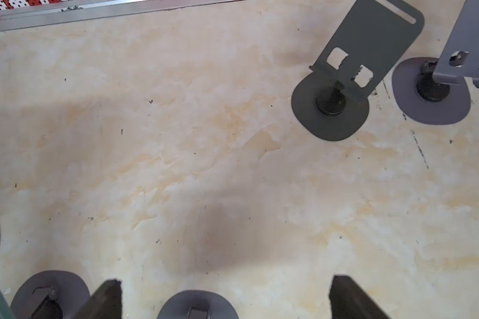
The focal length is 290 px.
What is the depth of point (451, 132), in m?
0.312
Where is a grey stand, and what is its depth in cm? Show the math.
Pixel: (374, 34)
Opposite edges: (326, 45), (380, 82)
Size in pixels = sqrt((380 - 326)^2 + (82 - 45)^2) = 65 px
Actual size ≈ 5.8 cm
Depth = focal length * actual size / size in pixels = 290 * 5.8 / 65 = 25.9 cm
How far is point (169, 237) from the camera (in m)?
0.295
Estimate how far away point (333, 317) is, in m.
0.096
